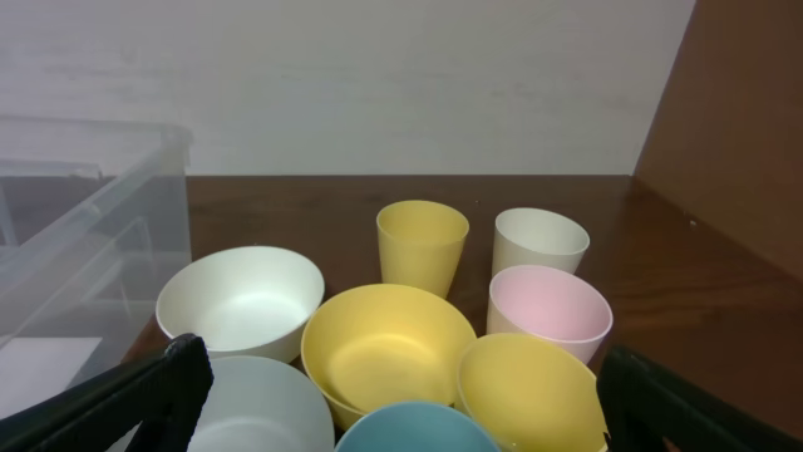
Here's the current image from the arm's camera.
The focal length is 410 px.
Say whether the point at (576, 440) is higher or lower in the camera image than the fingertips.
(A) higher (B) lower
(B) lower
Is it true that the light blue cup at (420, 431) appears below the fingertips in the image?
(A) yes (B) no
(A) yes
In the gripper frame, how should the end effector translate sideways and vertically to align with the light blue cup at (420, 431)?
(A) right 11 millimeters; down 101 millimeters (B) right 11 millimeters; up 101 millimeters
(A) right 11 millimeters; down 101 millimeters
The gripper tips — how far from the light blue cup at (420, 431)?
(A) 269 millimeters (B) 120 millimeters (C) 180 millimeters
(B) 120 millimeters
